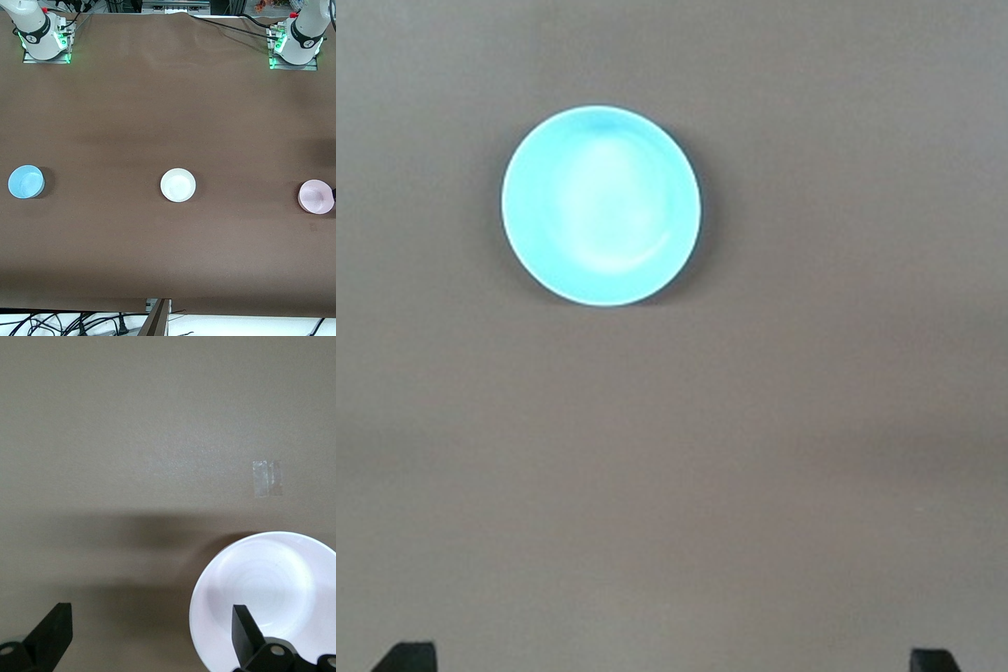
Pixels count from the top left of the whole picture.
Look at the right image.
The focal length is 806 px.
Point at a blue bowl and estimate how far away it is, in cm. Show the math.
Position in the image: (604, 206)
Edge pixels: (500, 206), (702, 206)
Size in pixels = 702 - 500 = 202 px
True size ≈ 12.2 cm
Distance = focal length × true size / size in pixels = 806 × 12.2 / 202 = 48.7 cm
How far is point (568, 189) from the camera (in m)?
0.519
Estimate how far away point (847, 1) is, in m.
0.497
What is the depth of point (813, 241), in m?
0.540
